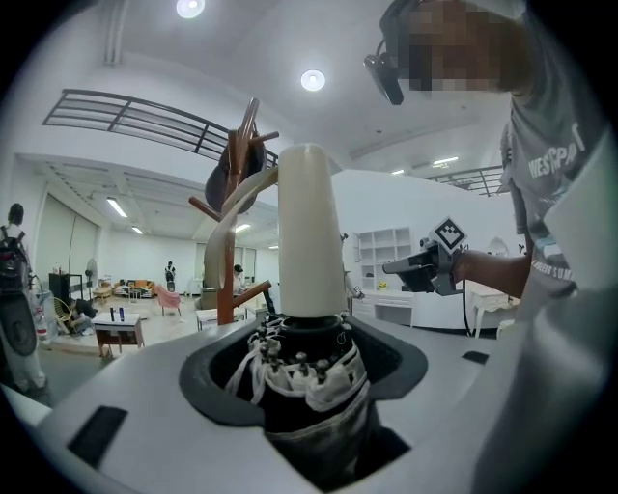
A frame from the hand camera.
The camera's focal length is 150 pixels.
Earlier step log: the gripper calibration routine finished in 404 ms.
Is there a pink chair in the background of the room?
Yes, a pink chair is visible in the background.
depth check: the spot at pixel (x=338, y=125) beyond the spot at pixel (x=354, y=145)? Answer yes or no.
No.
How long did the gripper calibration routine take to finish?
The gripper calibration routine took 404 ms to finish.
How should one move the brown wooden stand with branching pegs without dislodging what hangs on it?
Hold the main pole upright and move slowly.
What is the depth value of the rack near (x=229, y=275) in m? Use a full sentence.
The distance between the camera and the rack near (x=229, y=275) comes out to 0.27 m.
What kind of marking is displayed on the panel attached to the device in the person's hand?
The panel displays a black-and-white, square-based geometric pattern.
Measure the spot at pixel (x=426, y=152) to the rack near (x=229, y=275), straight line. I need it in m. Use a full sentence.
The 3D distance between the spot at pixel (x=426, y=152) and the rack near (x=229, y=275) comes to 7.66 m.
